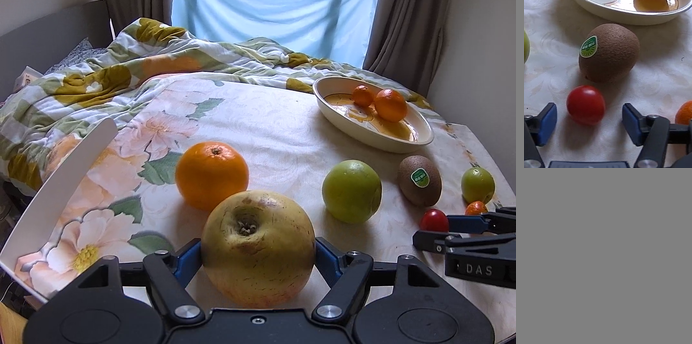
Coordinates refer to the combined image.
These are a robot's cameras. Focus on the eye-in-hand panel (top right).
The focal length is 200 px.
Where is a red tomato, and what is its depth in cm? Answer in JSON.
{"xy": [585, 105], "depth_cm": 12.9}
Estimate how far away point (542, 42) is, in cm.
21.7
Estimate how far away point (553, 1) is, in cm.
27.0
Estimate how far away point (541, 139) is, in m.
0.094
